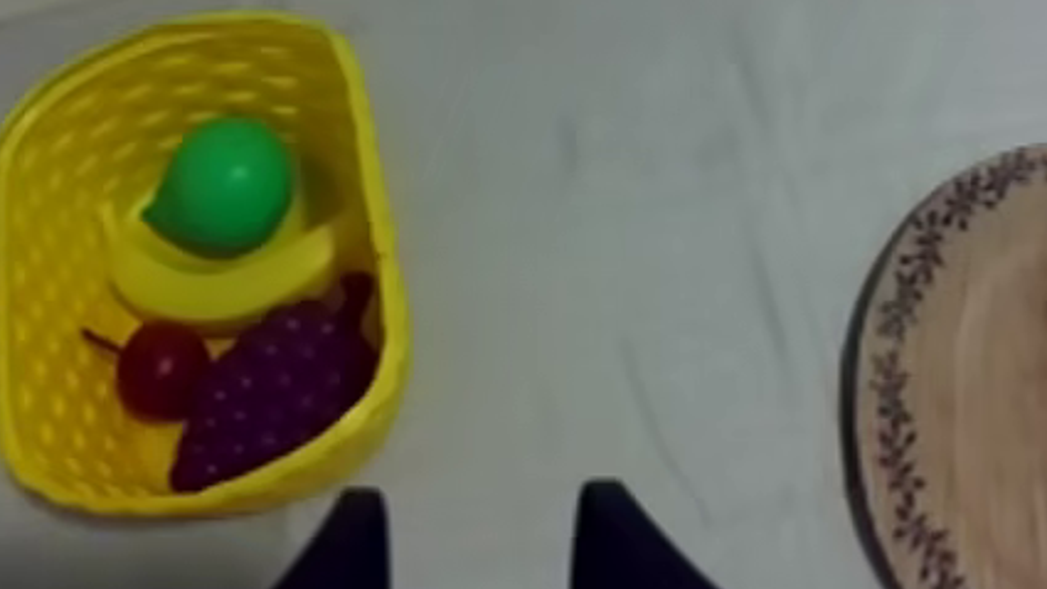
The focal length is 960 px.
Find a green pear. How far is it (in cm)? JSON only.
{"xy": [225, 183], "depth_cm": 46.1}
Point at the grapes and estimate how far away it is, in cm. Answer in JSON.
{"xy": [277, 385], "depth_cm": 42.9}
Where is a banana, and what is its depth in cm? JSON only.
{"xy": [227, 272], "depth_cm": 46.4}
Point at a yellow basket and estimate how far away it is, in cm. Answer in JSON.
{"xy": [38, 365], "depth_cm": 41.0}
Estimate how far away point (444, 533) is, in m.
0.45
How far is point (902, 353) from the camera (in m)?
0.44
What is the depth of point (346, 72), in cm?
44.9
